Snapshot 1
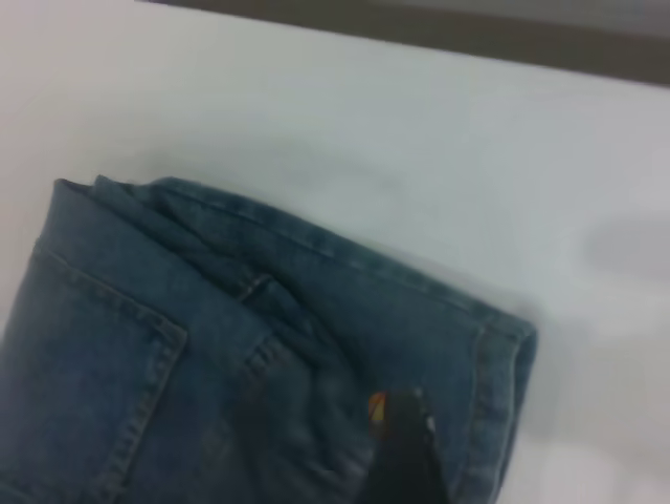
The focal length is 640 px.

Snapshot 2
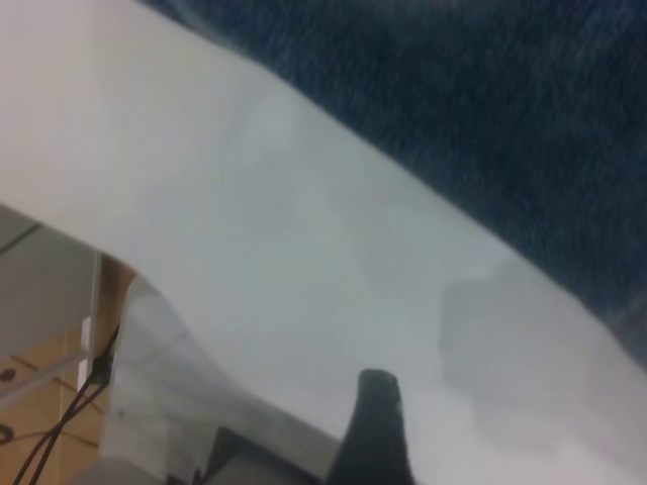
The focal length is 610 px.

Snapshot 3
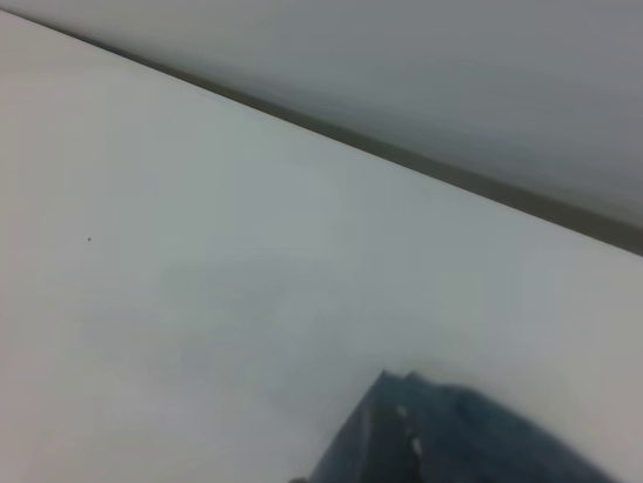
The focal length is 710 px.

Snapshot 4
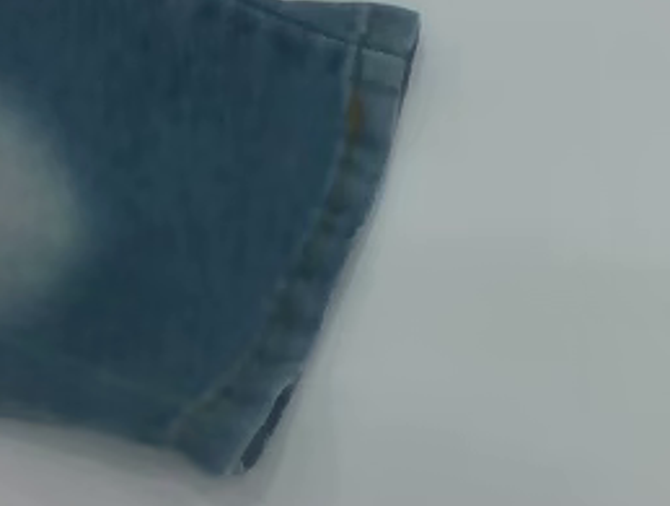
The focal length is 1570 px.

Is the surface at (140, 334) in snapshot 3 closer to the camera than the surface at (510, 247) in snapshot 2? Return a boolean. False
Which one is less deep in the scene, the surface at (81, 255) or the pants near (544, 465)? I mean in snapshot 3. The pants near (544, 465)
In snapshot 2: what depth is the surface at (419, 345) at Approx. 7.5 inches
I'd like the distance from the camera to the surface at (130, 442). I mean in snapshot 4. Approx. 17.0 inches
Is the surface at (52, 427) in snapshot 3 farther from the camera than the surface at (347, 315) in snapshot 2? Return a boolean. True
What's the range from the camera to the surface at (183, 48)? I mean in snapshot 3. Approx. 27.7 inches
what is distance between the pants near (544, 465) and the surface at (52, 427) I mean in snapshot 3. Approx. 15.0 inches
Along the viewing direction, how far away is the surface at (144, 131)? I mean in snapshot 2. Approx. 8.1 inches
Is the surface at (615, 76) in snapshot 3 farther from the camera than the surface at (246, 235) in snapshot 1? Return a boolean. True
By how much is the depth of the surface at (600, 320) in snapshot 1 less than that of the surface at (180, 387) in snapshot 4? 5.0 inches
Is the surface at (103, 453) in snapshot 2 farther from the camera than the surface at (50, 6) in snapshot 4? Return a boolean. True
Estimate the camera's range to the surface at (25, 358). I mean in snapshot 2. Approx. 51.2 inches
